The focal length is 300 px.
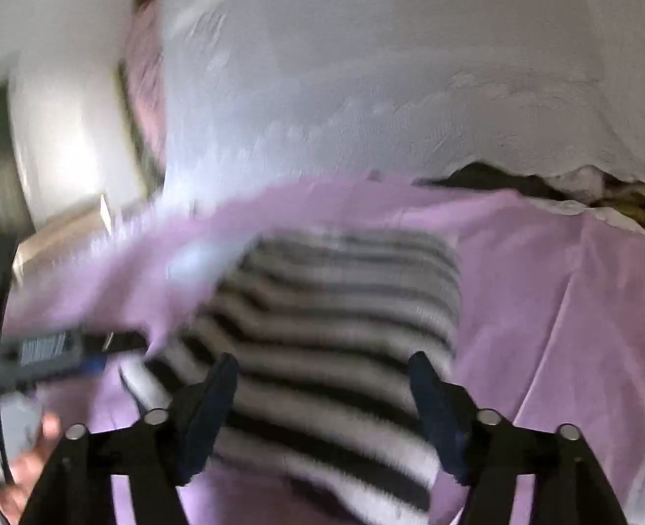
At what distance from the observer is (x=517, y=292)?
0.243 metres

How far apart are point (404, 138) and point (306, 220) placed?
0.264 meters

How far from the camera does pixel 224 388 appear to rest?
93mm

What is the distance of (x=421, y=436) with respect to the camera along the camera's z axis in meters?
0.133

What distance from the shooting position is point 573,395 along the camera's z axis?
13.3 cm

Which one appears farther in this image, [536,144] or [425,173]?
[425,173]

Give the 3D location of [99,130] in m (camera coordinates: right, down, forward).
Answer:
(-1.161, -0.706, 1.149)

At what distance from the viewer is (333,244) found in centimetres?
28.4

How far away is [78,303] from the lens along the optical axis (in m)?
0.401

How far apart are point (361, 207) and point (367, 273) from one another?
0.773 feet

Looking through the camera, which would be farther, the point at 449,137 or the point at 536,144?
the point at 449,137

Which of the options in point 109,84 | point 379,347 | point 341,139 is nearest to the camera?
point 379,347

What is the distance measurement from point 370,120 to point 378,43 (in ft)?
0.539

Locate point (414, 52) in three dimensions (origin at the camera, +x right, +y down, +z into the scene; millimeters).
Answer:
(161, -378, 427)

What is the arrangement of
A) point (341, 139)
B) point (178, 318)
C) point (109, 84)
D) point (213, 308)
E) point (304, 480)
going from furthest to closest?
1. point (109, 84)
2. point (341, 139)
3. point (178, 318)
4. point (213, 308)
5. point (304, 480)

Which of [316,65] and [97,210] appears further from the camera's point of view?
[97,210]

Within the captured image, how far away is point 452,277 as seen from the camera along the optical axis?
0.766 ft

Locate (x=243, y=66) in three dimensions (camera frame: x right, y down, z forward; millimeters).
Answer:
(-189, -472, 599)

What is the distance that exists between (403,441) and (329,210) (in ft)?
1.295

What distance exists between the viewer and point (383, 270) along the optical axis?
24.7cm

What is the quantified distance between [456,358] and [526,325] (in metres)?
0.074

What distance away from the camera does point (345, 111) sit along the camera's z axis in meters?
0.571

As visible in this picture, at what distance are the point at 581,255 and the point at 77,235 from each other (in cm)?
169.8
